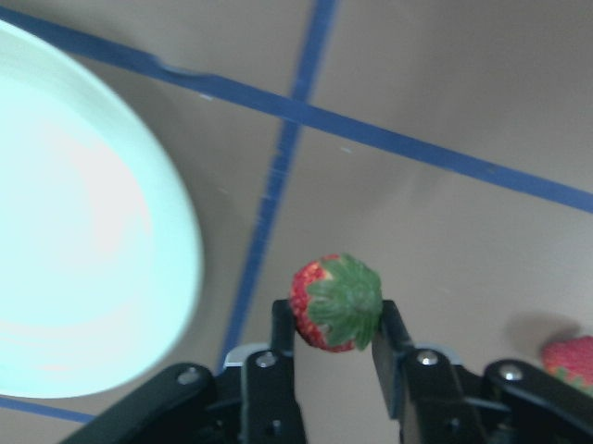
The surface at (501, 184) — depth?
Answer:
22.2 cm
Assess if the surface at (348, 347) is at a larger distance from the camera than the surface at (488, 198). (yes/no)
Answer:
no
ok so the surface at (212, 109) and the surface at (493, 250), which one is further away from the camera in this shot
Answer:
the surface at (493, 250)
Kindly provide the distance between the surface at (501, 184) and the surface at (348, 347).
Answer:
13.3 cm
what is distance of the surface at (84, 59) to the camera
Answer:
18.9 cm
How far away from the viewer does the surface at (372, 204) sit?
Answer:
22.5 cm
